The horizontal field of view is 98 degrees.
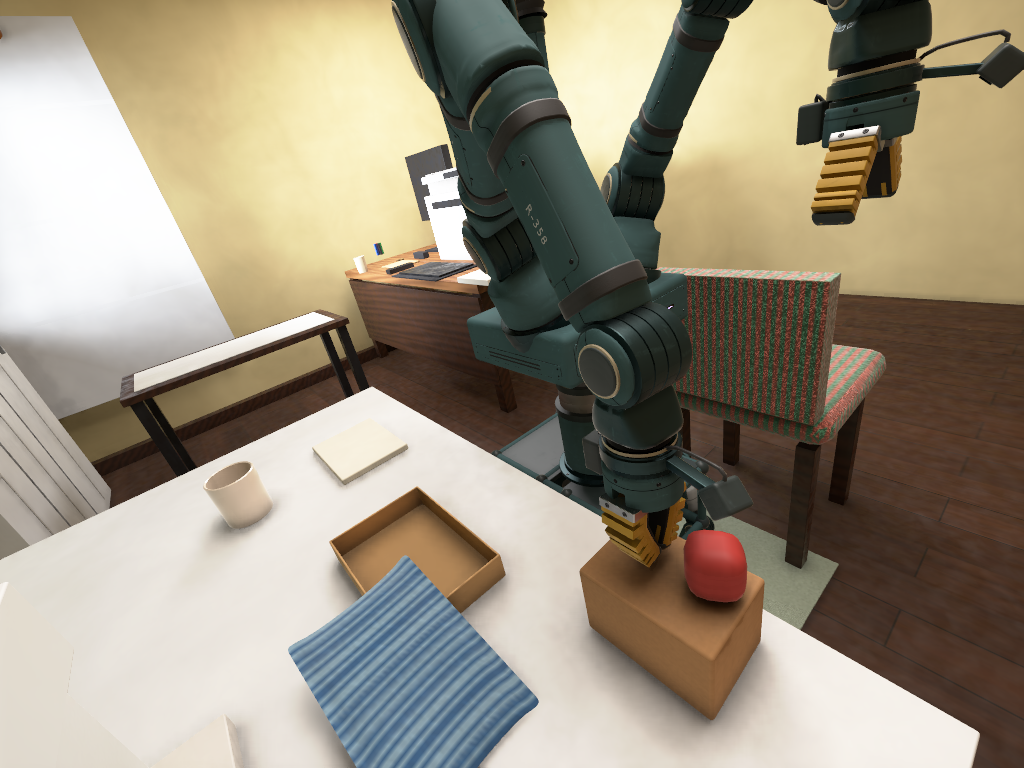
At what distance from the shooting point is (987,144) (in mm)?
2240

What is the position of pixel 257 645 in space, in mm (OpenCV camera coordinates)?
(-318, 327, 553)

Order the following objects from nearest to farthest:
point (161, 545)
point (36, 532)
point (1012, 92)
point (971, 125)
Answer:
point (161, 545) → point (36, 532) → point (1012, 92) → point (971, 125)

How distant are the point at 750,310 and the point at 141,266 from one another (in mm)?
3180

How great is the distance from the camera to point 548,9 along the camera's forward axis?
3718mm

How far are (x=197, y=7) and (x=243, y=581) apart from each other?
358.5 cm

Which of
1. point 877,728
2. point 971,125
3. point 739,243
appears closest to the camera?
point 877,728

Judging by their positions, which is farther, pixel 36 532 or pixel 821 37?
pixel 821 37

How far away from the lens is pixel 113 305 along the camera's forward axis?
2.549 m

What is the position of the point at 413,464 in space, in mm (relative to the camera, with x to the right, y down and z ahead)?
(-188, 154, 845)

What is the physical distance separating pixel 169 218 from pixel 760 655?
3.390 meters

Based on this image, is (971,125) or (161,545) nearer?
(161,545)

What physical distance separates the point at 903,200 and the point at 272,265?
4.069m

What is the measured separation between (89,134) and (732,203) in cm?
397.6

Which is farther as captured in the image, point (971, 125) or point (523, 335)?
point (971, 125)

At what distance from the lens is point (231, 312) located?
312.5 cm

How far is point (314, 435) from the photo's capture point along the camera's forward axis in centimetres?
103.8

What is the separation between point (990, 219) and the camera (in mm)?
2340

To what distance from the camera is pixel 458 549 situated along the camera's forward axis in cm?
62.3

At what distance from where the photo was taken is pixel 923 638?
3.516ft

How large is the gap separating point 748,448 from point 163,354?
10.807 feet

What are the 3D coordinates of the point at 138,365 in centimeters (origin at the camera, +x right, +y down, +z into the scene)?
(-226.2, -11.2, 268.0)

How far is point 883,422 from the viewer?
70.08 inches
